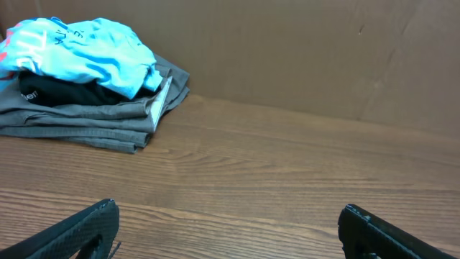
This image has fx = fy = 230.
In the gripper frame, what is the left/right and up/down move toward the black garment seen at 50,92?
Shift 27.0 cm to the left and 2.9 cm down.
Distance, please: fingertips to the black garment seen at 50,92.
Looks like 37.9 cm.
